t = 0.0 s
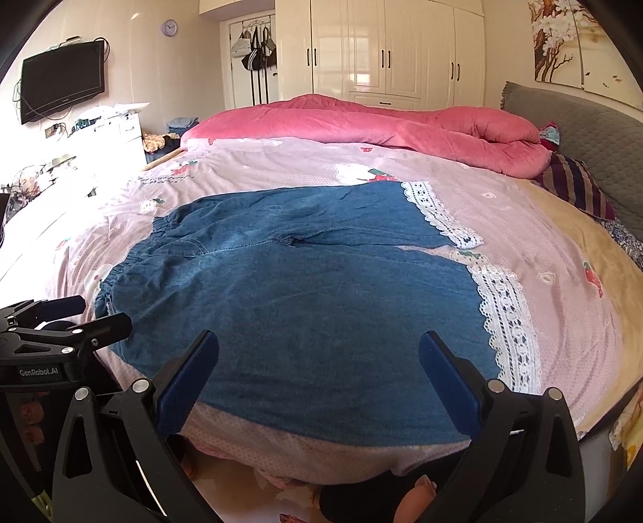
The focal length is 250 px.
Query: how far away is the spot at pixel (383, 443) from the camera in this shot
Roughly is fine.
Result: Approx. 0.15 m.
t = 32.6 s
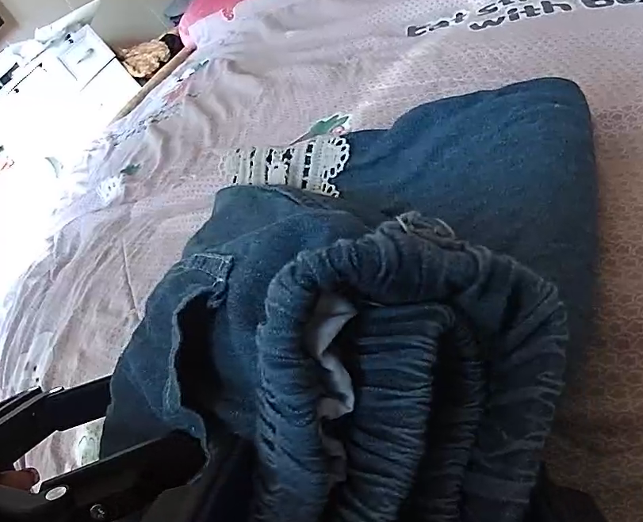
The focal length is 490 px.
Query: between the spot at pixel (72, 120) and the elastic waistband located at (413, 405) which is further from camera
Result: The spot at pixel (72, 120).
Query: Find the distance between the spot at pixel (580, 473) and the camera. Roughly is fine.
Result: Approx. 0.09 m.
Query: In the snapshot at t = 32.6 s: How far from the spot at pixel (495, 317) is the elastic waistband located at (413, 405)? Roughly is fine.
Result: Approx. 0.02 m.
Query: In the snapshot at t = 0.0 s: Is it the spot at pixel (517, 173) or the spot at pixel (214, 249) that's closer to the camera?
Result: The spot at pixel (214, 249).
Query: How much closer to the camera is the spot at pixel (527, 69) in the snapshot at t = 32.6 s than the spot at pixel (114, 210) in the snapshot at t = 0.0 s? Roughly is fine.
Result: 0.21 m.
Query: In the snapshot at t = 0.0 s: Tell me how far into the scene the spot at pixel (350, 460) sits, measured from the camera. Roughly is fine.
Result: Approx. 0.16 m.
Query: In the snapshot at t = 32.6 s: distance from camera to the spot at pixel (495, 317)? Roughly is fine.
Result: Approx. 0.08 m.
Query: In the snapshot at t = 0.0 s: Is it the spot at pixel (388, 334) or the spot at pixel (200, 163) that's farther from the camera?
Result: The spot at pixel (200, 163).
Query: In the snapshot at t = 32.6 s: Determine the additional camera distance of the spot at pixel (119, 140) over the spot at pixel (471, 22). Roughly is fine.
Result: Approx. 0.41 m.
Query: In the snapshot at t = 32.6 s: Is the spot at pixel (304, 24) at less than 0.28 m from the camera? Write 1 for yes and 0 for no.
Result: 0
